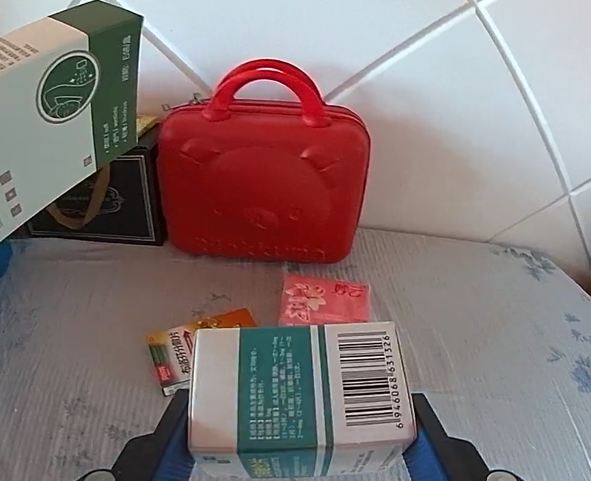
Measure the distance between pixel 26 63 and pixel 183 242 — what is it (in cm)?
52.9

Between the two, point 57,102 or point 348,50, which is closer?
point 57,102

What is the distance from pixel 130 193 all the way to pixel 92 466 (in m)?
0.408

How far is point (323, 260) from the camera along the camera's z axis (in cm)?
64.6

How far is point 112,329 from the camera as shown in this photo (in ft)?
1.749

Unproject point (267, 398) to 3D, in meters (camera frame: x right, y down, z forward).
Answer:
(-0.007, 0.039, 0.099)

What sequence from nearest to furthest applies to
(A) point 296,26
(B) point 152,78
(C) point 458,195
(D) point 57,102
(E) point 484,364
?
(D) point 57,102 → (E) point 484,364 → (A) point 296,26 → (B) point 152,78 → (C) point 458,195

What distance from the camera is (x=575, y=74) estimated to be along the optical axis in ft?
1.897

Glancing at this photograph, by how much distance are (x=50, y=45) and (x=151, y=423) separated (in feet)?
1.380

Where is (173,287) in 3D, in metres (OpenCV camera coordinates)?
(-0.184, 0.067, 0.609)

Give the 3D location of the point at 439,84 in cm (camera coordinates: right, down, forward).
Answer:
(23.2, -25.9, 62.4)

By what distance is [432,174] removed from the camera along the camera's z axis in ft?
2.370

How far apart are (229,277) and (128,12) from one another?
20.21 inches

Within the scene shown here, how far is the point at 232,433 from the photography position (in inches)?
3.67

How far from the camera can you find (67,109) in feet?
0.480

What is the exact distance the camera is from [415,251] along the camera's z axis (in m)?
0.732

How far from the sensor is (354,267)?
0.680m

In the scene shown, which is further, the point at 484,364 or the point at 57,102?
the point at 484,364

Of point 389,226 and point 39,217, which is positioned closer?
point 39,217

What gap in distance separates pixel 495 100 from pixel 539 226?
0.297 metres

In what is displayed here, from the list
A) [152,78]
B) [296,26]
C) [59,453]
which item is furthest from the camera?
[152,78]

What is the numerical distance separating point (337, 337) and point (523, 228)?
0.808 m

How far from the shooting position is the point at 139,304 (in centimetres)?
57.5
